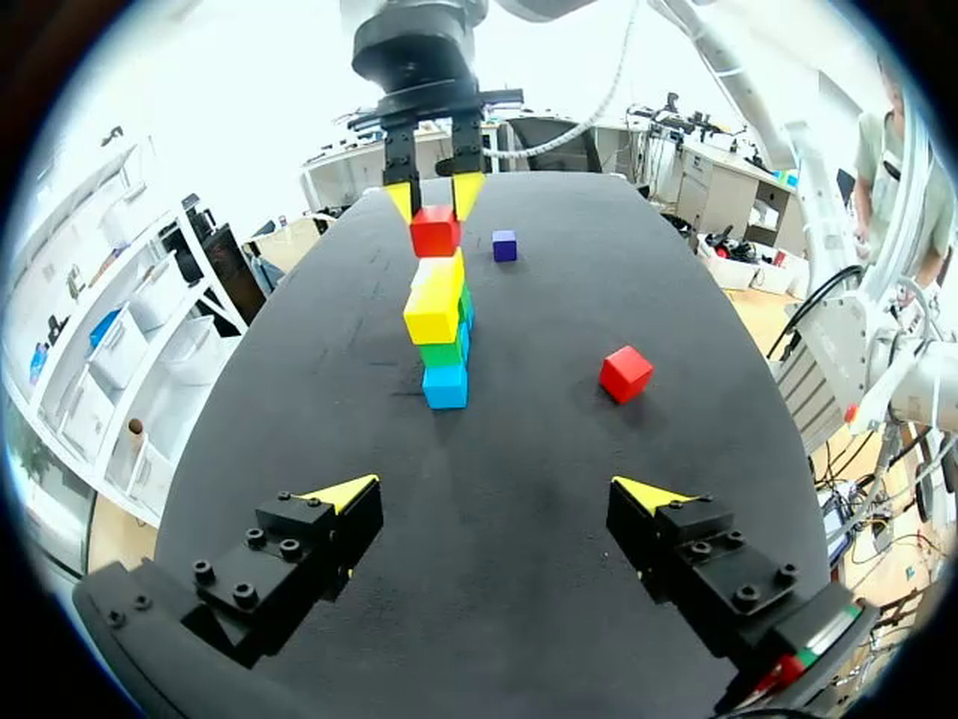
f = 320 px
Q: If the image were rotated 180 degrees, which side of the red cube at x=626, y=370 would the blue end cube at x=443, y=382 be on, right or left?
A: right
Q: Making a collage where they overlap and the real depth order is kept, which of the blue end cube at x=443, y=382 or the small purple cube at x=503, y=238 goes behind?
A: the small purple cube
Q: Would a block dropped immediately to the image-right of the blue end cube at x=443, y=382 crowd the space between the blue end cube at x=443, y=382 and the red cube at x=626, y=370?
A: yes
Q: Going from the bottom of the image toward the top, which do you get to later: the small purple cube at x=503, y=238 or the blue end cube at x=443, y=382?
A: the small purple cube
